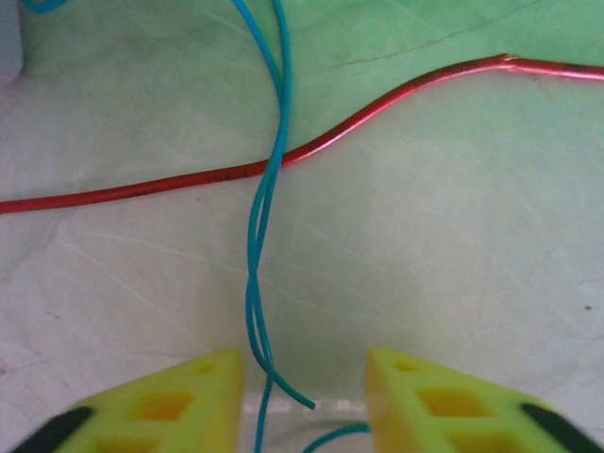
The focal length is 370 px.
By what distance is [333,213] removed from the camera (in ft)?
0.315

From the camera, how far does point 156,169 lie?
9.6 centimetres

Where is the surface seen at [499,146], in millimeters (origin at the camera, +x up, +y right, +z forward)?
(20, 51, 93)

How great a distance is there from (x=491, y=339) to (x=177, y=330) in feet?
0.278

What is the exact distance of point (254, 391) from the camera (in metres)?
0.102

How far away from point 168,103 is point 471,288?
92mm

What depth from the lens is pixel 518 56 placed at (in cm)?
9.0

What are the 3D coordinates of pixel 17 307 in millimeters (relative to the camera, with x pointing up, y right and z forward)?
(-22, -78, 102)

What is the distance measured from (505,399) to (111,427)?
2.65 inches

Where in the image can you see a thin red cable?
(377, 109)

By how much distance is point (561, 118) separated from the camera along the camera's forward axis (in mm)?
91

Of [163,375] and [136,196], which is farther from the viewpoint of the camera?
[136,196]

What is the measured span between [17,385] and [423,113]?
0.439 ft

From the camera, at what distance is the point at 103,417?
0.204ft

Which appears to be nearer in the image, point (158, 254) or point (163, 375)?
point (163, 375)

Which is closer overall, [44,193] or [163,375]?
[163,375]

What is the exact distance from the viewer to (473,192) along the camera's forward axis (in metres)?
0.094

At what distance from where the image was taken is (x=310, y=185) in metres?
0.095
